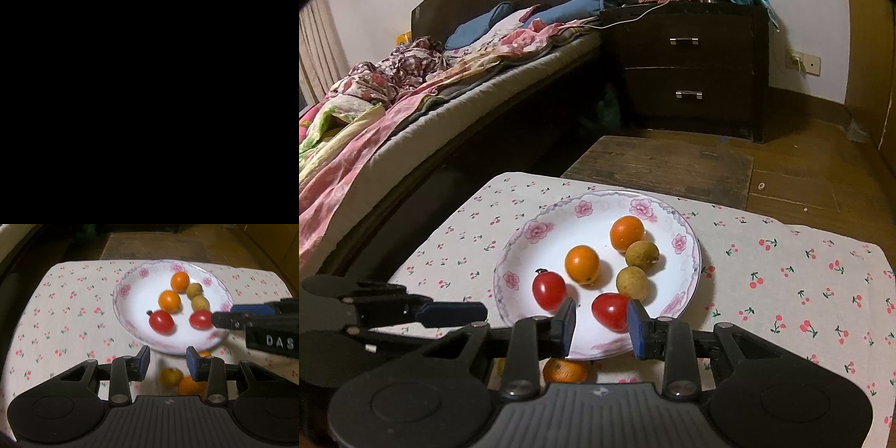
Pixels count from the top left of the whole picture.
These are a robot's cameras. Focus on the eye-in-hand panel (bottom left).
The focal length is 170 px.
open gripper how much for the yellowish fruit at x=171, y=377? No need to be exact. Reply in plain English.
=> Approximately 3 cm.
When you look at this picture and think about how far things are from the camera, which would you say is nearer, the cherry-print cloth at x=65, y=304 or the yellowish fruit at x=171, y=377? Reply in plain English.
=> The yellowish fruit sits closer.
